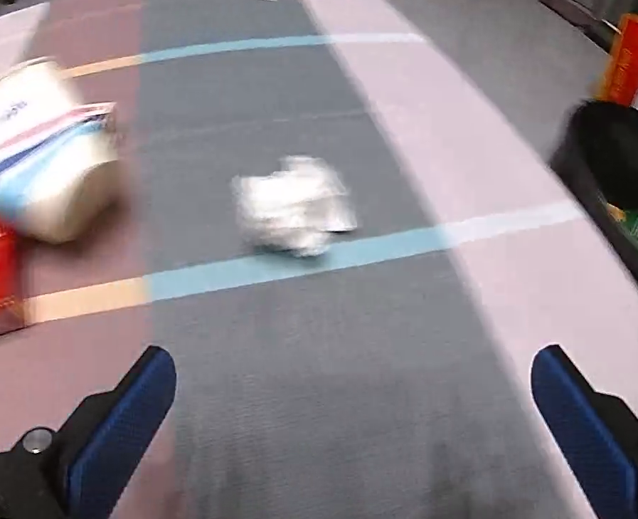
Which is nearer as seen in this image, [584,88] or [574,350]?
[574,350]

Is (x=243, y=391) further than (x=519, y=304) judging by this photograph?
No

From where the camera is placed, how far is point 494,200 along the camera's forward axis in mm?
250

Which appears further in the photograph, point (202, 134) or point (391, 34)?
point (391, 34)

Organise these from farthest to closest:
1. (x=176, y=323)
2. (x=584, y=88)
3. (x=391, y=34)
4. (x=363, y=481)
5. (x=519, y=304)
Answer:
(x=584, y=88) > (x=391, y=34) > (x=519, y=304) > (x=176, y=323) > (x=363, y=481)

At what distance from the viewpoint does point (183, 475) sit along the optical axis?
155 millimetres

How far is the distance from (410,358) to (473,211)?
10.1 centimetres

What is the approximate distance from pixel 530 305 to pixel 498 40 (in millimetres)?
1377

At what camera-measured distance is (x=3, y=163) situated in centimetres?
16.6

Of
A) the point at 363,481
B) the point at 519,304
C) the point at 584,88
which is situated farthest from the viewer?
the point at 584,88

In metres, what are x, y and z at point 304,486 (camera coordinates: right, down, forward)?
(-0.007, 0.090, 0.158)

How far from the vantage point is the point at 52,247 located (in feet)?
0.669

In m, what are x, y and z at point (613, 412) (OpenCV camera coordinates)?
(0.060, 0.033, 0.072)

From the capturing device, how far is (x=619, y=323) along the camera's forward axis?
0.686ft

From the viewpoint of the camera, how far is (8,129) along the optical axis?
0.171 m

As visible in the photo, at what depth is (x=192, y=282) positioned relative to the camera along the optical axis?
0.203m

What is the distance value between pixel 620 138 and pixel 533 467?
0.341 metres

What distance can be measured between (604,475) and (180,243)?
201 mm

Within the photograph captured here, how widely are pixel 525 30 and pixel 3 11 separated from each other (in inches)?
80.73

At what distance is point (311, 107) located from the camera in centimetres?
28.1

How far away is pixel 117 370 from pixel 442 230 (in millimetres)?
180

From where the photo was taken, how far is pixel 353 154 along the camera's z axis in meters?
0.259

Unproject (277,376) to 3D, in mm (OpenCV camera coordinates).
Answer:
(-18, 50, 182)
